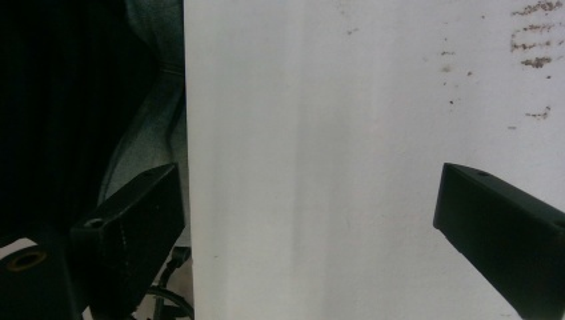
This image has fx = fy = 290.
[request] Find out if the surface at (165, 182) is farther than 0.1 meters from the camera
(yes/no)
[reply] no
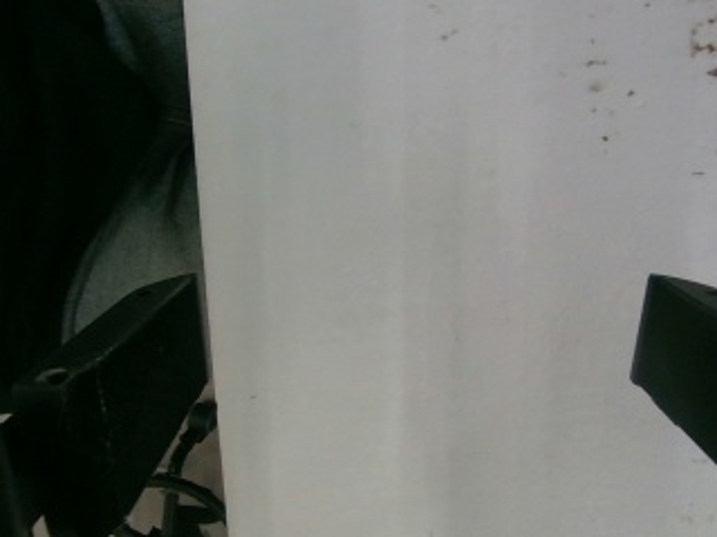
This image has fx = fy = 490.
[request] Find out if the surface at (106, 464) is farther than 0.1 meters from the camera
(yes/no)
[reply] no
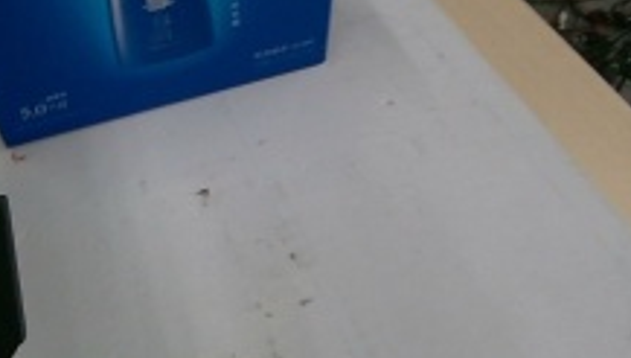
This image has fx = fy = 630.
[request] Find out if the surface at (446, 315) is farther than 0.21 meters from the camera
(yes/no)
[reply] yes
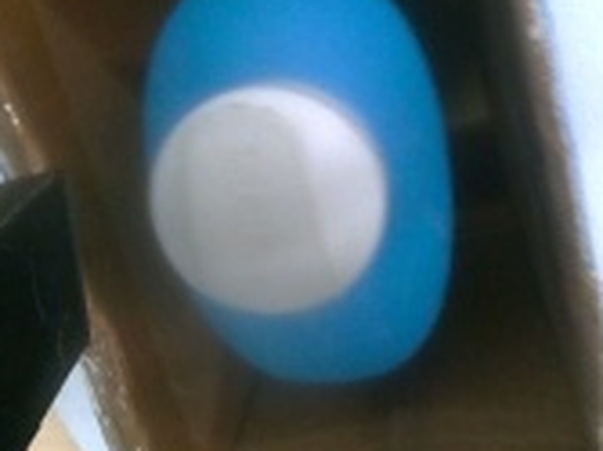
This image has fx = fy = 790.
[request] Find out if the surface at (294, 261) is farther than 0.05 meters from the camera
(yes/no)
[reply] yes
